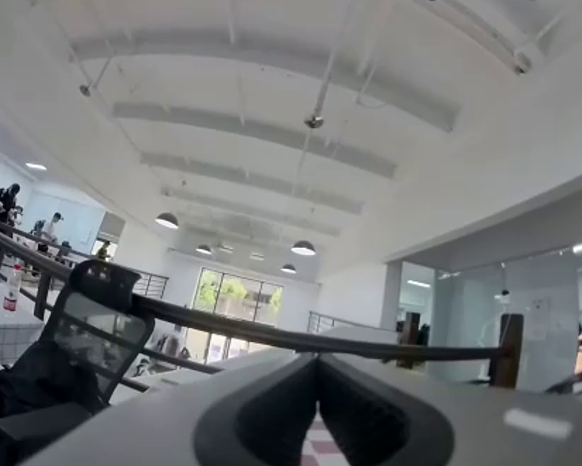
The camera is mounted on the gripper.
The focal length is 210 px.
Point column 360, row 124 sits 288.8 centimetres from the camera.
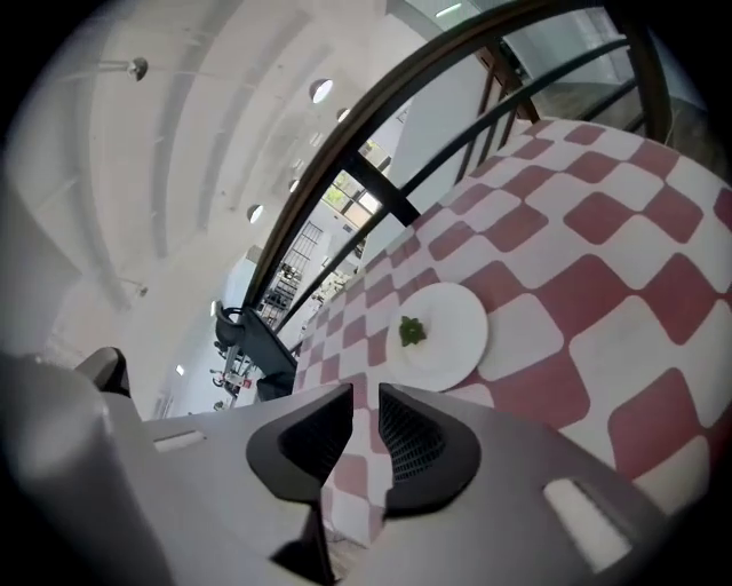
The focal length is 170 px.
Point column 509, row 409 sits 11.6 centimetres from the camera.
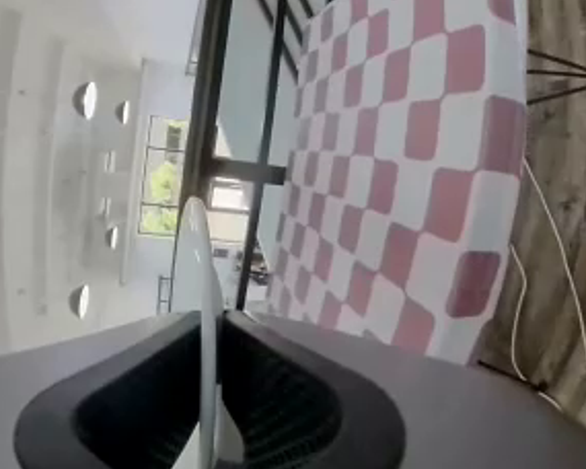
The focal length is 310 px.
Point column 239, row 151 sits 228.8 centimetres from the camera.
